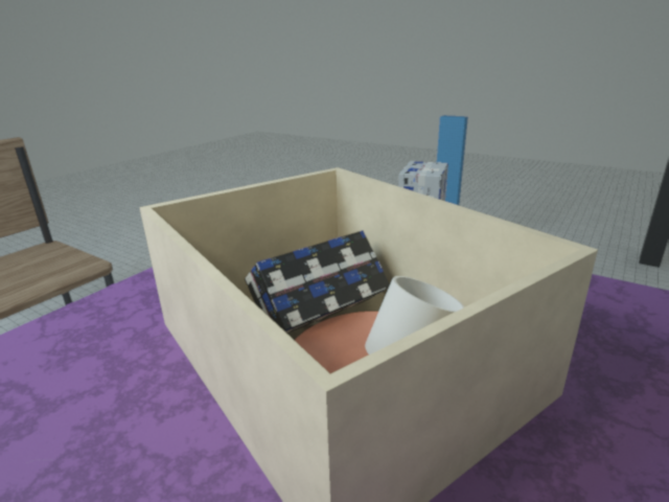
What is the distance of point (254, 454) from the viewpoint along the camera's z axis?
1.319 ft

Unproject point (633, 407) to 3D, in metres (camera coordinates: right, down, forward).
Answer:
(0.307, 0.160, 0.451)

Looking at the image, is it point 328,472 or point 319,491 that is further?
point 319,491

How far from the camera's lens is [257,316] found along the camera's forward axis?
312mm

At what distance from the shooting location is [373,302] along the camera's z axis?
64.3cm

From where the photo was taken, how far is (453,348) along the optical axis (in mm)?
307

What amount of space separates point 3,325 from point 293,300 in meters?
2.077

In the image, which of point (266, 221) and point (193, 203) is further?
point (266, 221)

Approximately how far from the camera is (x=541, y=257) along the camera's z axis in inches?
17.15

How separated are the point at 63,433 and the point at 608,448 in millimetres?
524

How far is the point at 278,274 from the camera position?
0.537 metres

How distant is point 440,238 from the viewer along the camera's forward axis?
54.1cm

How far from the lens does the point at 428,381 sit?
30.1cm

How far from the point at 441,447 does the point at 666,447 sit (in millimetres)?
232

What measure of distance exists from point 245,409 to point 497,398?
218 millimetres

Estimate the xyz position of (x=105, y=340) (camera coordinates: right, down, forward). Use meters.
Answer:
(-0.301, 0.117, 0.579)

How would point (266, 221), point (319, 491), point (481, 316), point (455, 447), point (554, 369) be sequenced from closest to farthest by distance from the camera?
1. point (319, 491)
2. point (481, 316)
3. point (455, 447)
4. point (554, 369)
5. point (266, 221)
